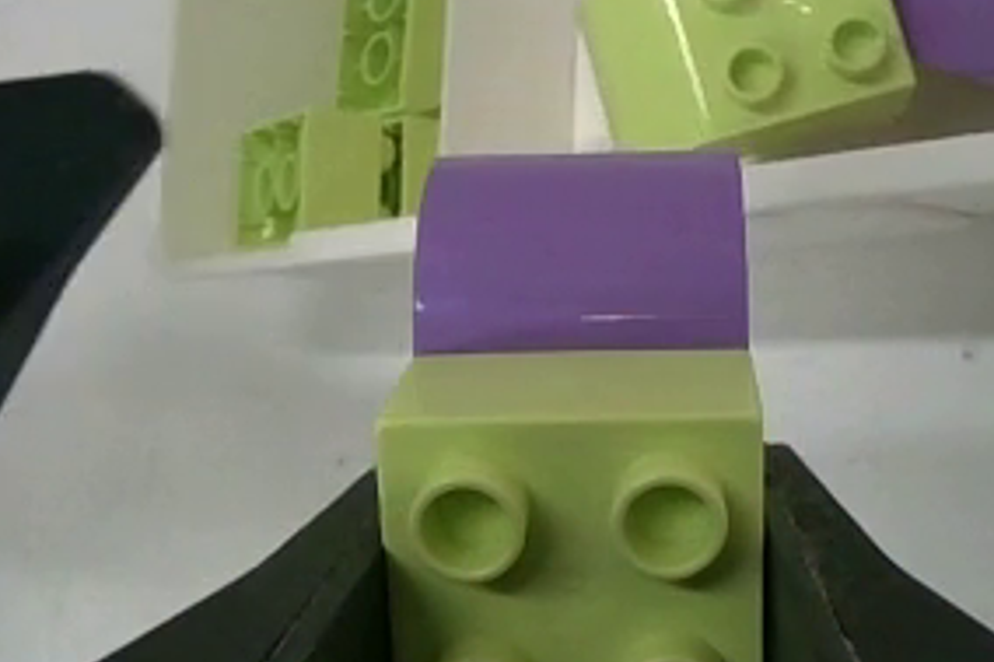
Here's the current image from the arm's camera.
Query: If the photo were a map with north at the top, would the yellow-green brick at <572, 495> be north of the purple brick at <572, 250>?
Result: no
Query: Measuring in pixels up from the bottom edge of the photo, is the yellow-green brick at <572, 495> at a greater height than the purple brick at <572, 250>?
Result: no
